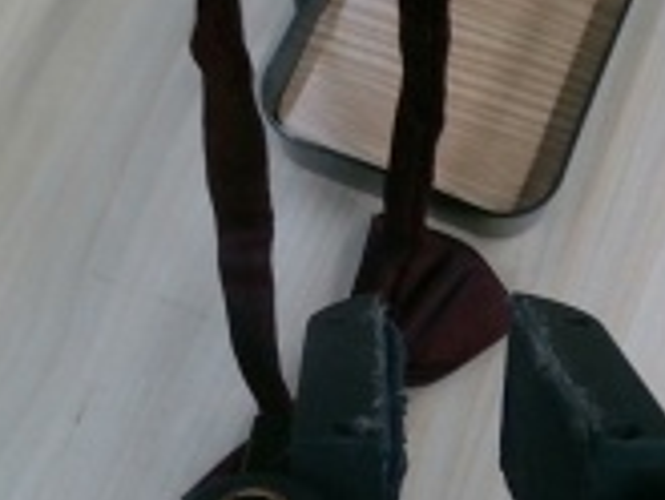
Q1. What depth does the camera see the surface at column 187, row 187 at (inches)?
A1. 12.1 in

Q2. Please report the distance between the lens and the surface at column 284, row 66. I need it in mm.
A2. 295 mm

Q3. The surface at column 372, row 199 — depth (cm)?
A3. 30.0 cm

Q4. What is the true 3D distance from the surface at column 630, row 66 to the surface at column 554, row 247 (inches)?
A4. 2.8 in

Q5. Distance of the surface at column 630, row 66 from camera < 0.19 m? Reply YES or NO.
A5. NO

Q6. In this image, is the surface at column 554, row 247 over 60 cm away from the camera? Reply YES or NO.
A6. NO

